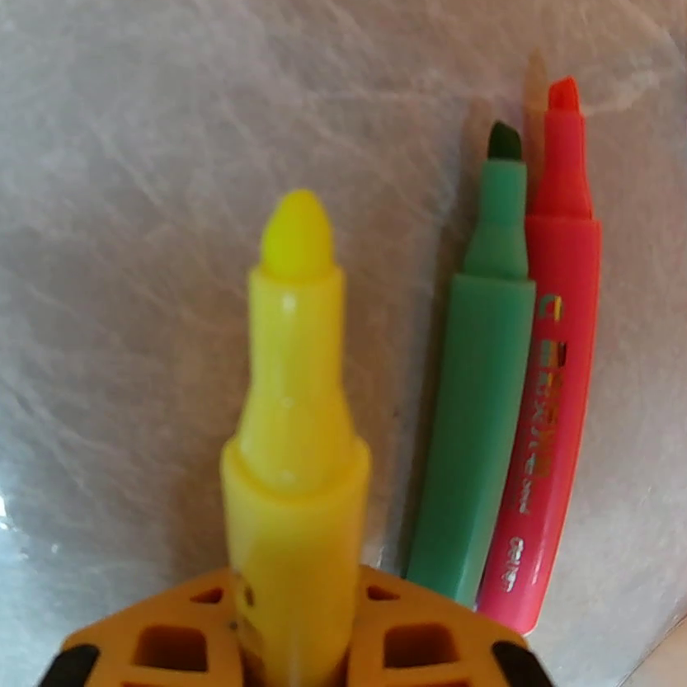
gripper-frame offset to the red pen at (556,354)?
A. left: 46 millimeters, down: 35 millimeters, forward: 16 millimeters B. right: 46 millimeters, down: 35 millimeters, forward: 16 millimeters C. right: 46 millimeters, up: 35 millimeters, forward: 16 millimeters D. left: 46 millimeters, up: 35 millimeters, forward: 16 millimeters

C

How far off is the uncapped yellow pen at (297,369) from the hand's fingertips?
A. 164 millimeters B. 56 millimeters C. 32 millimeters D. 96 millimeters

B

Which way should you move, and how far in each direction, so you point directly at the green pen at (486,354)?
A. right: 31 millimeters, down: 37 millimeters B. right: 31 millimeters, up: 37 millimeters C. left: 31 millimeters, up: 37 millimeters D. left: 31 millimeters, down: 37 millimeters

B

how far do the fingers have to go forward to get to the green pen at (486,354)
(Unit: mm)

14 millimeters.

